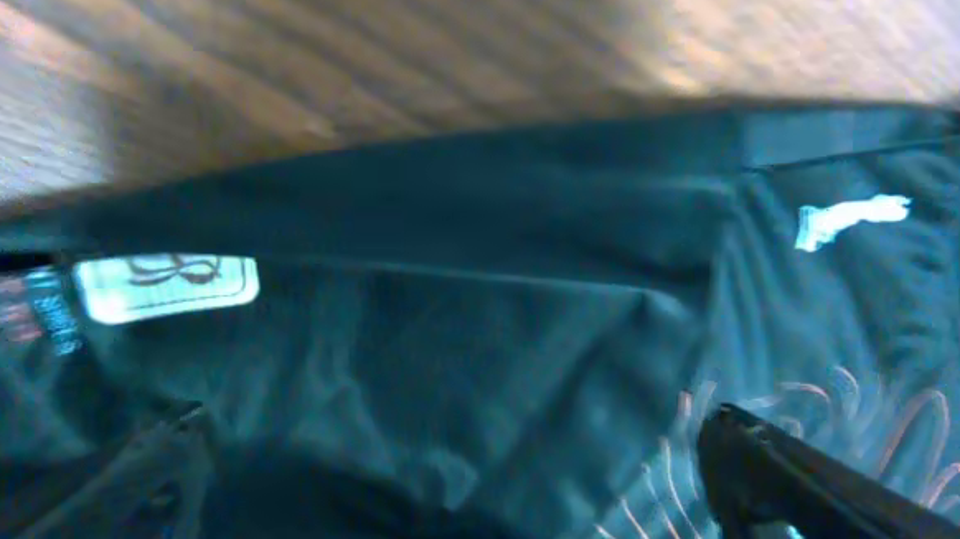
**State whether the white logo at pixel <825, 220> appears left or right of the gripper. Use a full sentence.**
To reach the white logo at pixel <825, 220>, the hand has to go right.

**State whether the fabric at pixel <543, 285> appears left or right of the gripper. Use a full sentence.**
To reach the fabric at pixel <543, 285>, the hand has to go right.

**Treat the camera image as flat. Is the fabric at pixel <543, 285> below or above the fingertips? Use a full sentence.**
In the camera image, the fabric at pixel <543, 285> is above the fingertips.

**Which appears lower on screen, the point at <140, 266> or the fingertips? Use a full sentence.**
The fingertips are lower in the picture.

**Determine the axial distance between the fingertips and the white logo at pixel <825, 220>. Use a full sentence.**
Along the tool axis, the white logo at pixel <825, 220> sits beyond the tool tip by 11.0 centimeters.

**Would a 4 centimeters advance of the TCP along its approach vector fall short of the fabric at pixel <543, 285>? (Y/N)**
Y.

